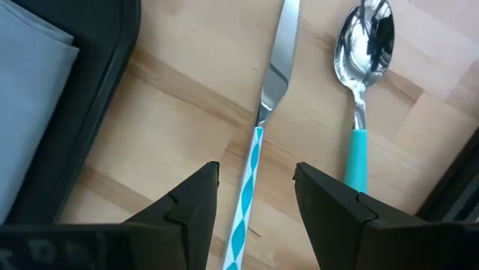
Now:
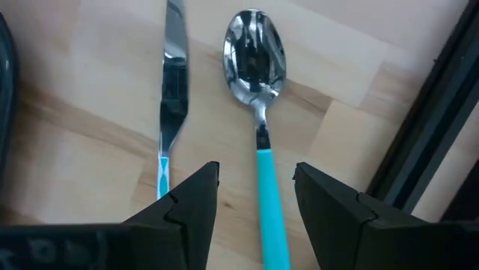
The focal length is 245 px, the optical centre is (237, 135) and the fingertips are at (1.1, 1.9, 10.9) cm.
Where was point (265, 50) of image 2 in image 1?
[376, 37]
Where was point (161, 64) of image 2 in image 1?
[268, 40]
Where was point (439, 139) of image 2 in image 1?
out of view
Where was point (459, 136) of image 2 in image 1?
out of view
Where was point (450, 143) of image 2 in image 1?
out of view
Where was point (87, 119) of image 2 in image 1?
[184, 83]
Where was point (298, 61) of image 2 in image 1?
[398, 52]
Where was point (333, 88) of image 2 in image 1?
[425, 81]
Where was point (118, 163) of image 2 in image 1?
[208, 129]
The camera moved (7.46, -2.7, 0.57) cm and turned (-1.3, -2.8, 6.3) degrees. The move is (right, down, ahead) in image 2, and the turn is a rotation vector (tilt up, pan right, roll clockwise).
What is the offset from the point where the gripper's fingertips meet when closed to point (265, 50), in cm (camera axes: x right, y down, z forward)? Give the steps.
In image 1: (376, 37)
Lens distortion: small
With the camera's turn undone = (376, 37) rotated by (1.3, 2.8, -6.3) degrees = (381, 12)
Parallax in x = 381 - 265 = 116 px
Pixels from centre = 381 - 237 = 144 px
Depth = (focal length * move right - pixels from centre * move ahead) / parallax = (245 * 7.46 - 144 * 0.57) / 116 = (1827.7 - 82.08) / 116 = 1745.62 / 116 = 15.0 cm
Right of the camera = (x - centre x) * depth / focal length = (265 - 237) * 15.0 / 245 = 1.7 cm
Down from the camera = (y - centre y) * depth / focal length = (50 - 135) * 15.0 / 245 = -5.2 cm
From the fingertips = (right, down, depth) - fingertips = (1.7, -5.2, 15.0) - (1.1, 1.9, 10.9) = (0.6, -7.1, 4.1) cm
Is that point where the fingertips would close? no
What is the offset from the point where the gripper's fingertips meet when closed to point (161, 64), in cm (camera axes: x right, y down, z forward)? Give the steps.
In image 1: (268, 40)
Lens distortion: small
With the camera's turn undone = (268, 40) rotated by (1.3, 2.8, -6.3) degrees = (269, 29)
Parallax in x = 269 - 161 = 108 px
Pixels from centre = 269 - 237 = 32 px
Depth = (focal length * move right - pixels from centre * move ahead) / parallax = (245 * 7.46 - 32 * 0.57) / 108 = (1827.7 - 18.24) / 108 = 1809.46 / 108 = 16.8 cm
Right of the camera = (x - centre x) * depth / focal length = (161 - 237) * 16.8 / 245 = -5.2 cm
Down from the camera = (y - centre y) * depth / focal length = (64 - 135) * 16.8 / 245 = -4.9 cm
From the fingertips = (right, down, depth) - fingertips = (-5.2, -4.9, 16.8) - (1.1, 1.9, 10.9) = (-6.3, -6.8, 5.9) cm
Is that point where the fingertips would close? no
